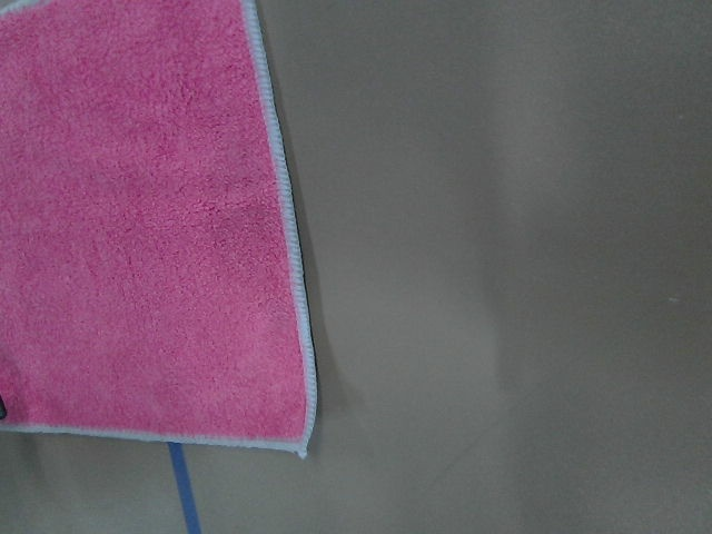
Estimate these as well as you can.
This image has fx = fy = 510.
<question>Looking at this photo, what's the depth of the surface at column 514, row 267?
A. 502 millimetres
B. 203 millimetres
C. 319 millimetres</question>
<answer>B</answer>
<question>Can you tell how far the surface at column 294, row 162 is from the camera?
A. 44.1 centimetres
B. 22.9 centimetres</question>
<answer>B</answer>
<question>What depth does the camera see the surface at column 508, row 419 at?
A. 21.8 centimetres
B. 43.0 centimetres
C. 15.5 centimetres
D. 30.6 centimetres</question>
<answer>A</answer>
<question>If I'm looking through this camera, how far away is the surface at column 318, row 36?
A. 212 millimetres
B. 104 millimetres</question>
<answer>A</answer>
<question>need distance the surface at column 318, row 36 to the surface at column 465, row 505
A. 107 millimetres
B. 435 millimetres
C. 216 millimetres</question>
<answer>C</answer>
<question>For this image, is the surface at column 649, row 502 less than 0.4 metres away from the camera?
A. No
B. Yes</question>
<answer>B</answer>
